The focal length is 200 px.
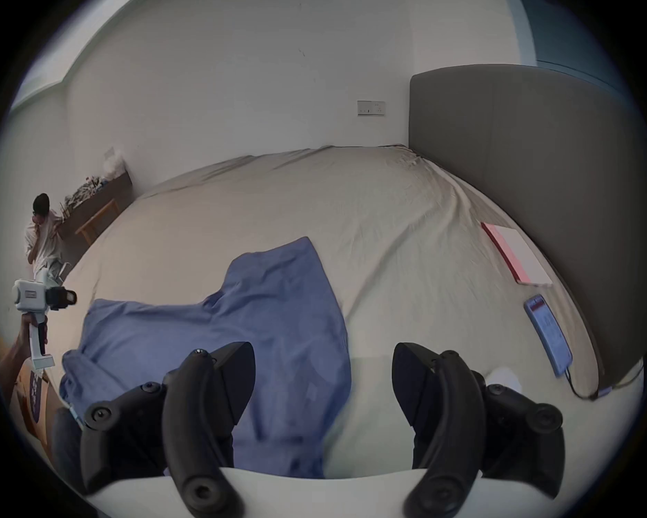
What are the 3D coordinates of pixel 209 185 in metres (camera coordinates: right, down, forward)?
(-0.541, -0.347, 0.787)

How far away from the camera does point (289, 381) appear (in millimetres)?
191

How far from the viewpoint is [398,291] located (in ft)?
0.955

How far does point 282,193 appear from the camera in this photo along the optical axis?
0.594 meters

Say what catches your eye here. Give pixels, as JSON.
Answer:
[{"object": "headboard", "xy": [529, 167]}, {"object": "phone", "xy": [547, 335]}]

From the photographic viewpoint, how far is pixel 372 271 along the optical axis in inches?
12.81

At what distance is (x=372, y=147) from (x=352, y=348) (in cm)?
118.4

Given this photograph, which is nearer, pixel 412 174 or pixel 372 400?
pixel 372 400

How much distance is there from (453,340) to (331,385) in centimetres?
17.5

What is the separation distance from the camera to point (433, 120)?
711mm

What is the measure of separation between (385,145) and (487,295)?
3.936 feet

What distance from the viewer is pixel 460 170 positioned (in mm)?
625

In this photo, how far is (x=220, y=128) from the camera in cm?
98.7

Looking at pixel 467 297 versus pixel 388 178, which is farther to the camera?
pixel 388 178

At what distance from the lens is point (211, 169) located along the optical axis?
39.98 inches

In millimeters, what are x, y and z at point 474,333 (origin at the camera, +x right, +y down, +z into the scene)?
(220, 108, 216)

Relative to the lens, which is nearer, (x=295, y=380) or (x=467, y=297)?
(x=295, y=380)

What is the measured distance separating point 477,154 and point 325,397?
2.727 feet
